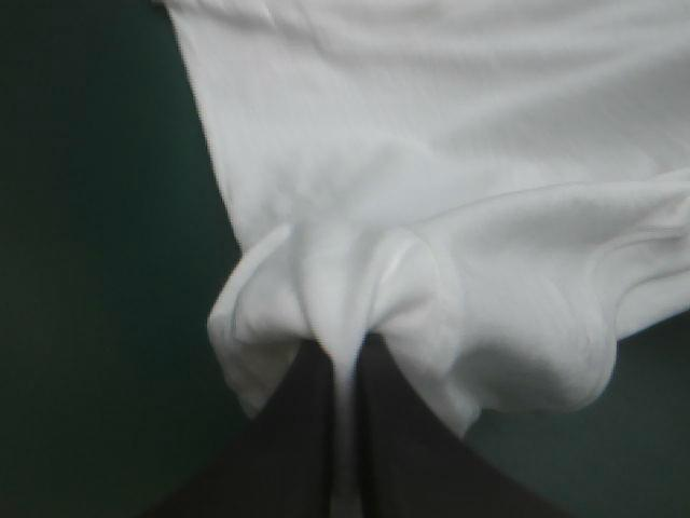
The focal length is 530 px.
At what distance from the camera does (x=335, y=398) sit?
0.102 m

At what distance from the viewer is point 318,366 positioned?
0.099 meters

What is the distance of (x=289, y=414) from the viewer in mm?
83

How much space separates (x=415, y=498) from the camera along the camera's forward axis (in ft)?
0.202

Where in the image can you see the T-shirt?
(453, 215)

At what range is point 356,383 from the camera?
0.329 ft

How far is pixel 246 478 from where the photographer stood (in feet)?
0.219

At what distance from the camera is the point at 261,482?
66 millimetres

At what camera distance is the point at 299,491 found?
63mm
